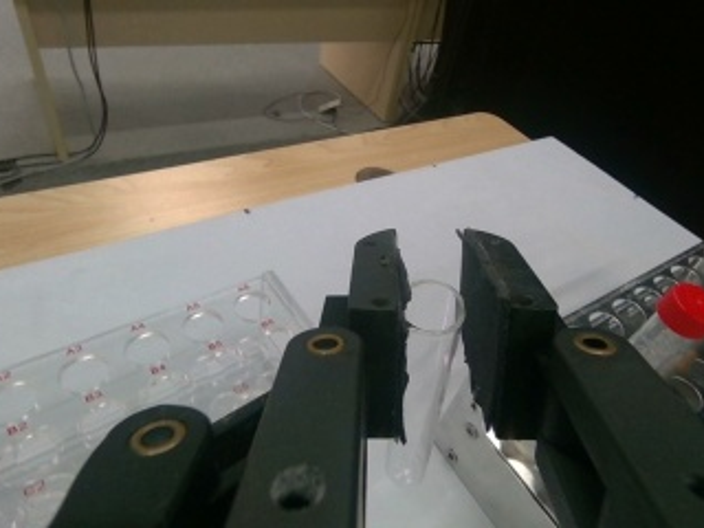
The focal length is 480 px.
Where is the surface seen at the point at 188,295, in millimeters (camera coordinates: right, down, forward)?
(-104, 20, 313)

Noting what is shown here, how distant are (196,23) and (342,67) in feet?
2.89

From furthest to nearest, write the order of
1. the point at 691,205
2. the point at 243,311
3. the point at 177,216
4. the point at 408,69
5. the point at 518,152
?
the point at 408,69 > the point at 691,205 > the point at 518,152 > the point at 177,216 > the point at 243,311

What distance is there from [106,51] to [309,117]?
2.979ft

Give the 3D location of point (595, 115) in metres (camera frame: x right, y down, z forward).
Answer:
(0.569, -0.347, 1.079)

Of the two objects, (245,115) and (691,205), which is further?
(245,115)

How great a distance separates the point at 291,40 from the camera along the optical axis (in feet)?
5.17

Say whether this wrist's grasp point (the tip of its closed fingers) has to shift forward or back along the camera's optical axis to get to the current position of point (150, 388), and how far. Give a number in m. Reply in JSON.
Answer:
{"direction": "forward", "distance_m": 0.077}

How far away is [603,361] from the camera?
2.62 inches

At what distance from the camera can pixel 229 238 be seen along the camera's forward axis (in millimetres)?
357

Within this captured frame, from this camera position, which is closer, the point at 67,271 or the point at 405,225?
the point at 67,271

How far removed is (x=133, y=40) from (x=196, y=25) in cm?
17.9

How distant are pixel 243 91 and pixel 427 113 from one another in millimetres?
844

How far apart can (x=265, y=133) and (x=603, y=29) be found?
3.818 feet

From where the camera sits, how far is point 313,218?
0.39 meters

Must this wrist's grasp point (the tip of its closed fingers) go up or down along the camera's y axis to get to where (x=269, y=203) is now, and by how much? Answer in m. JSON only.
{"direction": "up", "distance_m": 0.061}

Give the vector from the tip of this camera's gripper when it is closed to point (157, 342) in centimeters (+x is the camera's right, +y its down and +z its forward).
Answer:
(-9.8, 2.5, 9.2)

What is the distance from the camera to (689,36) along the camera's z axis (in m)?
0.87

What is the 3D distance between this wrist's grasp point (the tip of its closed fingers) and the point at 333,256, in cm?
25.0

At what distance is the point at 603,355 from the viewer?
0.07m

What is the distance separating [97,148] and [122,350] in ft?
5.17

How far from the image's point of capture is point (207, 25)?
1.41 meters

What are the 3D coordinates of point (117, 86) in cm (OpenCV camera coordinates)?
(-88.1, -66.9, 184.9)

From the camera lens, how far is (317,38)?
161.6 cm

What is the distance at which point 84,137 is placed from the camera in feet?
5.13

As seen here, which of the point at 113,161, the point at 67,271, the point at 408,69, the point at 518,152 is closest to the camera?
the point at 67,271

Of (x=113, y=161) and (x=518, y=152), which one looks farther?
(x=113, y=161)
